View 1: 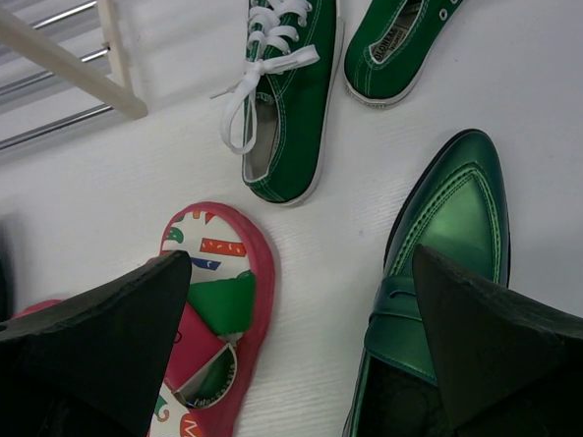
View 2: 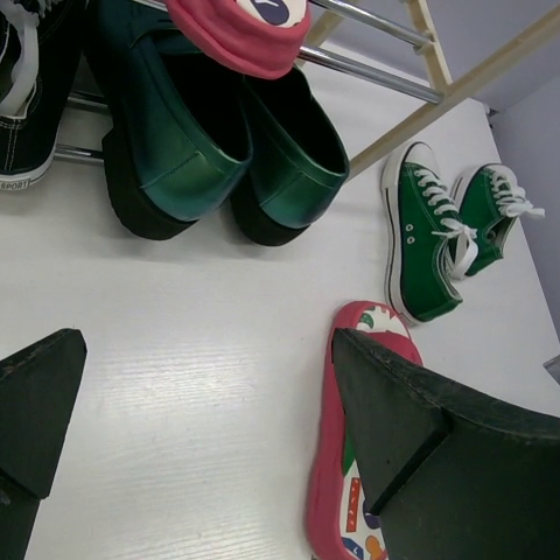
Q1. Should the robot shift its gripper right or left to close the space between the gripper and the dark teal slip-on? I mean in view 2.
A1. Left.

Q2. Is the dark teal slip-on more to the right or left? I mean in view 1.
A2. Right.

